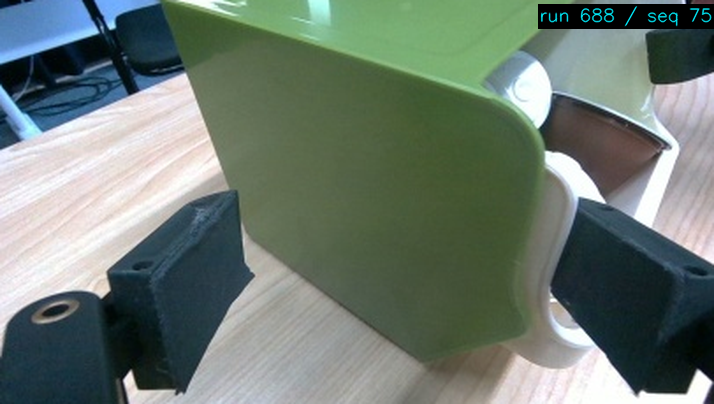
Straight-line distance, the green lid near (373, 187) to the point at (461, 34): 4.8 cm.
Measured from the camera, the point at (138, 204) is 24.2 cm away.
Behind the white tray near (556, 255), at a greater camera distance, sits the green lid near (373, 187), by 3.4 cm.
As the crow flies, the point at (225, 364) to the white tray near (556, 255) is 14.6 cm.
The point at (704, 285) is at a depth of 5.5 cm.
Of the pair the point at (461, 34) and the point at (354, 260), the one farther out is the point at (354, 260).
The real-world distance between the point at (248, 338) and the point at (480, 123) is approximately 14.7 cm.
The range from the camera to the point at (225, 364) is 16.7 cm.
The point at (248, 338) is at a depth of 17.6 cm.
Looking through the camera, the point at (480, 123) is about 7.8 cm away.
